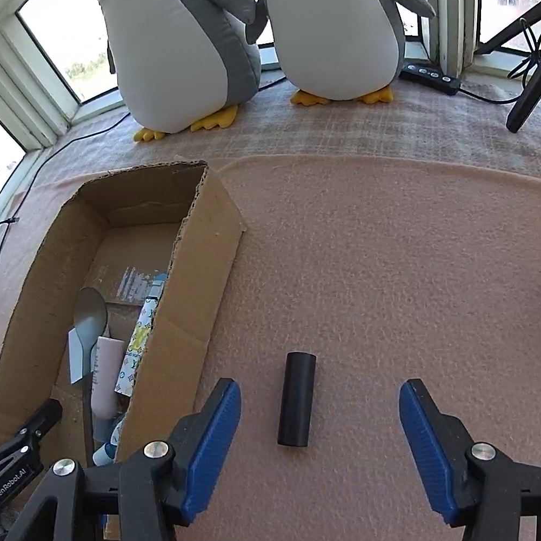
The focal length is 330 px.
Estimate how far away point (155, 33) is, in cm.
21.9
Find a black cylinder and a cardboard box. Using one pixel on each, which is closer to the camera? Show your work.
Black cylinder: at (294, 422), depth ≈ 16.6 cm
Cardboard box: at (135, 224), depth ≈ 26.8 cm
Compare the depths: 16.6 < 26.8
Closer to the camera: black cylinder
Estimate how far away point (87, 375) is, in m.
0.188
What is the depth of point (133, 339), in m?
0.192
